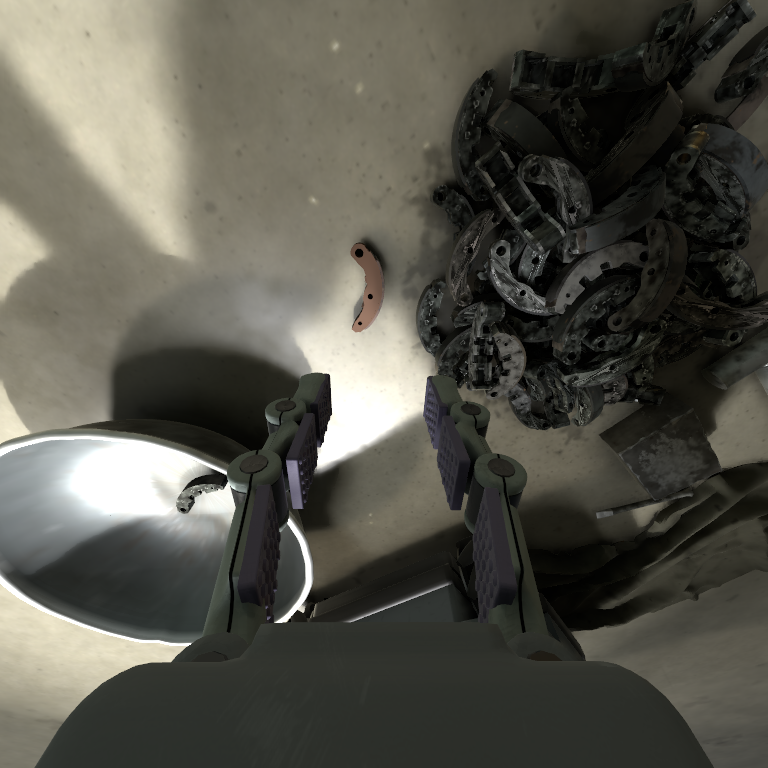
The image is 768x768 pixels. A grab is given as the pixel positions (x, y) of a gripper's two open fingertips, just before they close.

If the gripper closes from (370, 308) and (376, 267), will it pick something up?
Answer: No

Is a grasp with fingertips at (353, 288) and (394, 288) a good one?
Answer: Yes

